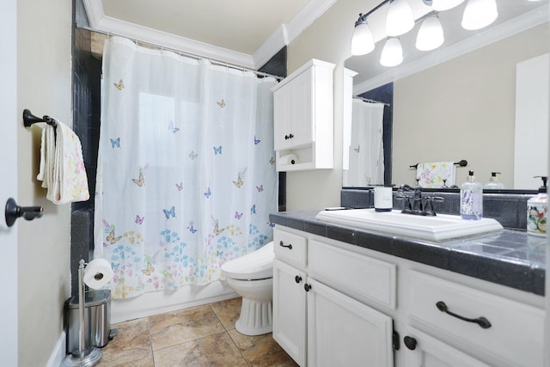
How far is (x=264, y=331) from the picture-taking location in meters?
1.79

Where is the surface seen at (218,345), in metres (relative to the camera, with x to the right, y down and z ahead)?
(-0.37, 1.05, 1.67)

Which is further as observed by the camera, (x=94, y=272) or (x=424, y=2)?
(x=94, y=272)

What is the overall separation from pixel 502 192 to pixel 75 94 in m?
2.46

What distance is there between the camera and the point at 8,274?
2.08 ft

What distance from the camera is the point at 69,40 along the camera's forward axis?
1613mm

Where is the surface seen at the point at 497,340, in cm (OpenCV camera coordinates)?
(51, 36, 59)

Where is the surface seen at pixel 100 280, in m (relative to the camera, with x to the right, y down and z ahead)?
(-1.07, 0.59, 1.57)

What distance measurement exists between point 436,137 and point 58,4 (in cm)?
213

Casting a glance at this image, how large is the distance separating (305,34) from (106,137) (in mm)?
1799

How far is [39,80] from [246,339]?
1.84 metres

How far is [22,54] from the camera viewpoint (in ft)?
3.34

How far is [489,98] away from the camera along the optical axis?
3.54 feet

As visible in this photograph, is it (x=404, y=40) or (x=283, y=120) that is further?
(x=283, y=120)

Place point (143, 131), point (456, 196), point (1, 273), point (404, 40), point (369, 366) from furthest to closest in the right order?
1. point (143, 131)
2. point (404, 40)
3. point (456, 196)
4. point (369, 366)
5. point (1, 273)

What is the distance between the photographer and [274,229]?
60.2 inches

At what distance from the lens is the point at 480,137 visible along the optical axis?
110 centimetres

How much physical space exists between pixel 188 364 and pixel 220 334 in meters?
0.32

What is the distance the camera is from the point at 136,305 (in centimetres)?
200

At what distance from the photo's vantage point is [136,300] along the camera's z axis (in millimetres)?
2004

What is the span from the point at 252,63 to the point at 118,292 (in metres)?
2.55

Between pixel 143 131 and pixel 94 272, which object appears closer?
pixel 94 272

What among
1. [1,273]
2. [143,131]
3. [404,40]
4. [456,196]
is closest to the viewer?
[1,273]
